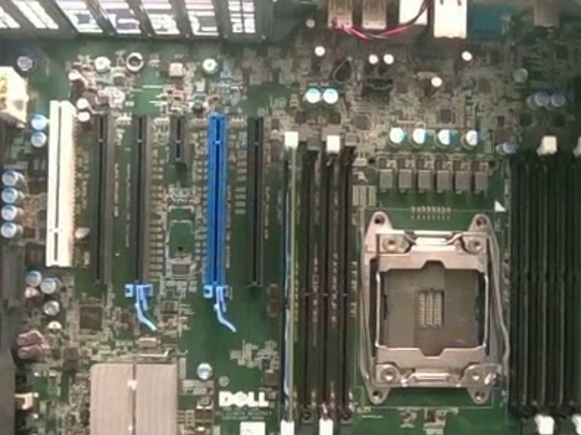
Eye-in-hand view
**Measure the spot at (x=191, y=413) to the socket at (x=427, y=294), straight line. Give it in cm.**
14.3 cm

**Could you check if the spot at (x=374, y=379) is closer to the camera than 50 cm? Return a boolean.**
true

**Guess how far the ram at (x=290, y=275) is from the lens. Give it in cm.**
30.9 cm

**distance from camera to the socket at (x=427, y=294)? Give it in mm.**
314 mm

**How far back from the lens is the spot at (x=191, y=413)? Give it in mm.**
303 mm

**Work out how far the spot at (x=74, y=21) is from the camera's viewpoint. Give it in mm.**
304 mm

